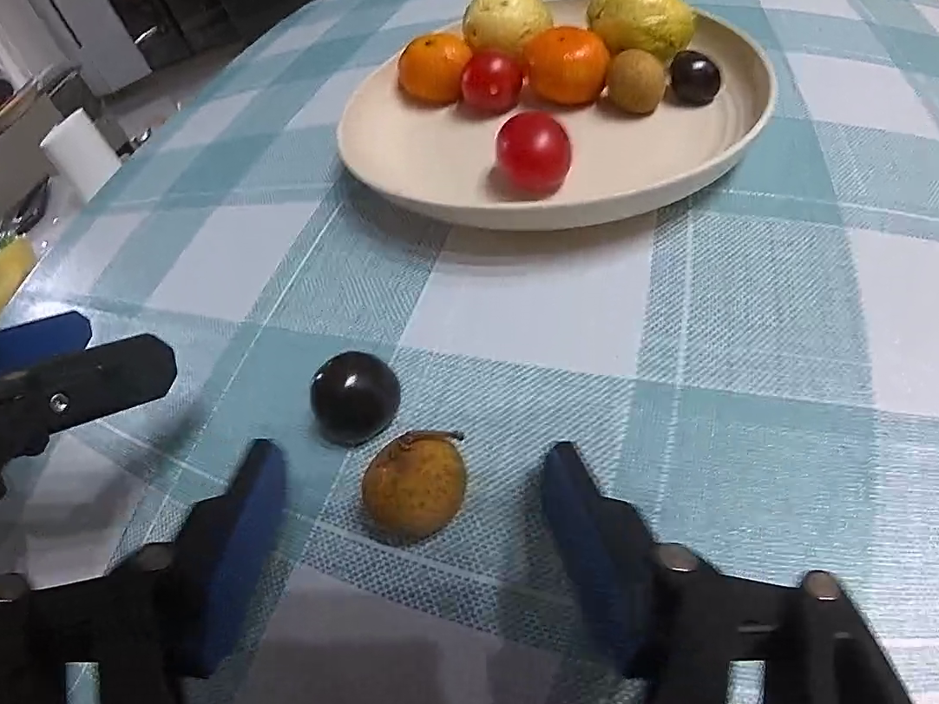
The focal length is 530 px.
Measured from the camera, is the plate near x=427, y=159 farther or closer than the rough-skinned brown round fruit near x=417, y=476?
farther
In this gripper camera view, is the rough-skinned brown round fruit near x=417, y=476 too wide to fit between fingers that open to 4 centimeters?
no
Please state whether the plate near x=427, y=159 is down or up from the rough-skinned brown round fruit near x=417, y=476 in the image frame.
up
